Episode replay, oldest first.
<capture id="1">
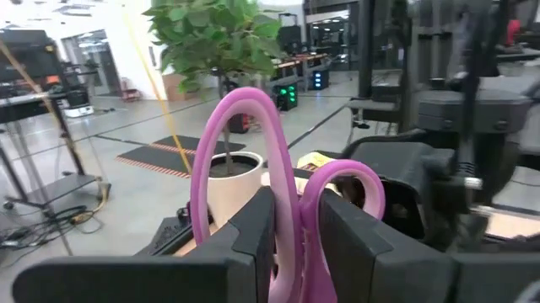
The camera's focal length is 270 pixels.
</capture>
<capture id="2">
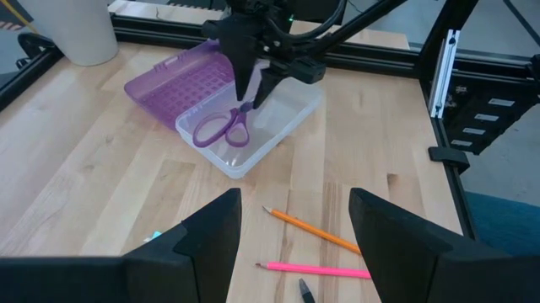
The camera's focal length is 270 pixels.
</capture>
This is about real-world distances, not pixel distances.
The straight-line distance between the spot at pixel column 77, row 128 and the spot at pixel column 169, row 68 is 0.18m.
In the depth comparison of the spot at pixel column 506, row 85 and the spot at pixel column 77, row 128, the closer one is the spot at pixel column 77, row 128.
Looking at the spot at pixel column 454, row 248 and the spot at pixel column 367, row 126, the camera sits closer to the spot at pixel column 454, row 248.
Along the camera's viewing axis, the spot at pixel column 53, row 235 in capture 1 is 2.25m out.
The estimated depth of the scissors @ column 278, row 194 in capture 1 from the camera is 0.10m.
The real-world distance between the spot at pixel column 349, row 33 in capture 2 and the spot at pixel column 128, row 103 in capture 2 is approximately 0.41m.
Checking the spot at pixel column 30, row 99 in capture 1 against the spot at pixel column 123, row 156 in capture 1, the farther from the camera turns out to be the spot at pixel column 123, row 156 in capture 1.
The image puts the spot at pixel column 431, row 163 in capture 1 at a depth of 0.15m.
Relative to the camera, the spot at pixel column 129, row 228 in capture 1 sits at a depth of 2.28m.
